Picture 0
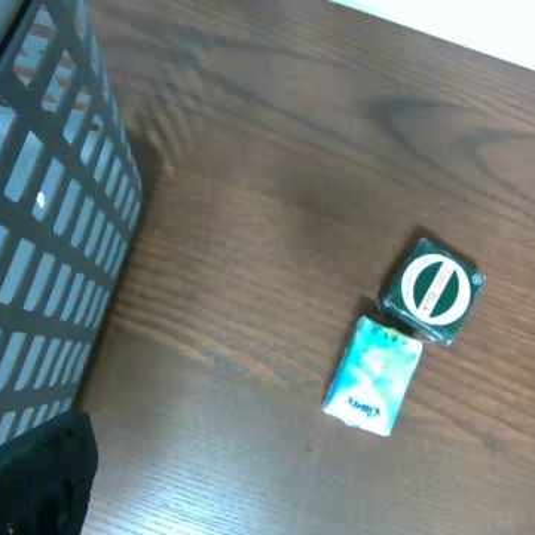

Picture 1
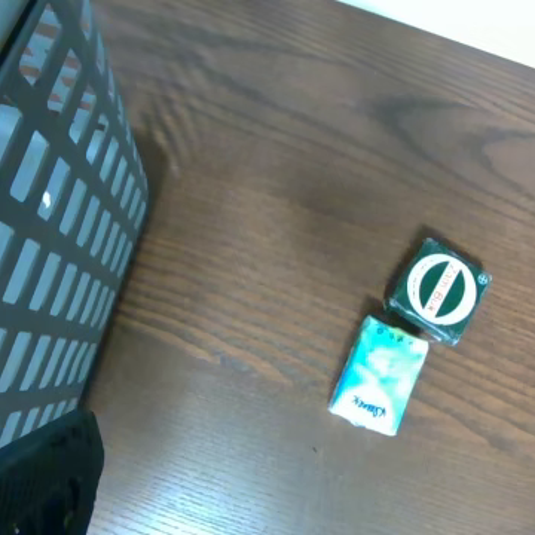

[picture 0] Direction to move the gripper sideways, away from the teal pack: left.
